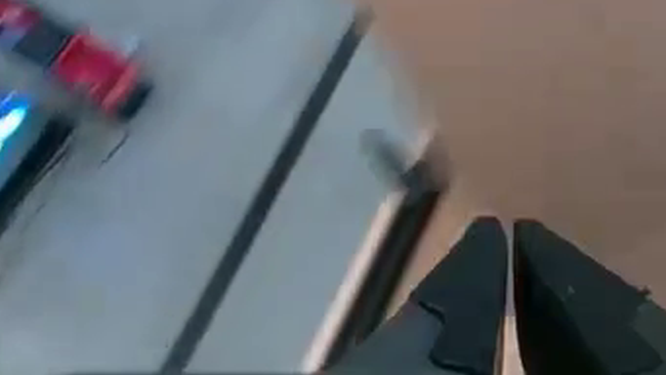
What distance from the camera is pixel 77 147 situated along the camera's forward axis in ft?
7.960

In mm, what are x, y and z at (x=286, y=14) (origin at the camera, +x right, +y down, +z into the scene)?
(-155, -594, 2202)

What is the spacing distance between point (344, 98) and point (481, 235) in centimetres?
180.2

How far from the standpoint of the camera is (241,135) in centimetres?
202.3

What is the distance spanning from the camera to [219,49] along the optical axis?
2.288 metres

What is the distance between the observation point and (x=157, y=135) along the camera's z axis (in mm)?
2229

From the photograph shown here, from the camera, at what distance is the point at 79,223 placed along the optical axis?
2.216 m

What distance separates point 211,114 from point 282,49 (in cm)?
30.7

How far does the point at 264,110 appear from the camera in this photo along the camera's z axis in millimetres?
2021

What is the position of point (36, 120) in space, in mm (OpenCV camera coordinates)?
(-996, -237, 2370)

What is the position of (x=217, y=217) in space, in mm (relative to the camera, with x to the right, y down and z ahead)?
(-317, 83, 1909)

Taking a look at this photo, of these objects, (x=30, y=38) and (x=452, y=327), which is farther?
(x=30, y=38)

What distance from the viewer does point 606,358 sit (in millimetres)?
59

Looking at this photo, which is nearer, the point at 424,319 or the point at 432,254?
the point at 424,319

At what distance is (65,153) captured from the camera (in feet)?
8.008

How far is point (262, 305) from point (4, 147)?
1203mm

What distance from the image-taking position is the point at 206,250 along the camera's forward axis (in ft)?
6.132

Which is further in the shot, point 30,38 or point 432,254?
point 30,38

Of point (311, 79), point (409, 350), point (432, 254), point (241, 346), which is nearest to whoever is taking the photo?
point (409, 350)

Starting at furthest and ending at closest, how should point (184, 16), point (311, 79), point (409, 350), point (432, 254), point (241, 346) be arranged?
1. point (184, 16)
2. point (311, 79)
3. point (241, 346)
4. point (432, 254)
5. point (409, 350)

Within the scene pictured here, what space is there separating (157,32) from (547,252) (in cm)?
261.8

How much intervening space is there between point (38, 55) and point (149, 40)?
0.459 meters

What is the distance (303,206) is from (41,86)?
99.2 cm
